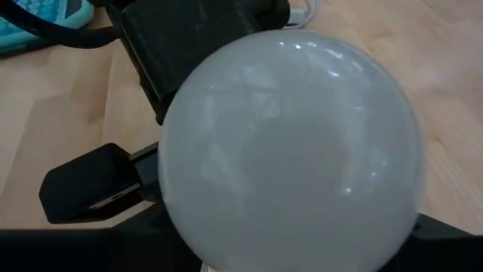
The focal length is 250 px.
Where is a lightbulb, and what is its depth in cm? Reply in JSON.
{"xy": [292, 148], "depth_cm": 5.9}
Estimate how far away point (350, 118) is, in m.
0.06
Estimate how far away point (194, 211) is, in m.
0.06
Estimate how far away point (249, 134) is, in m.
0.06
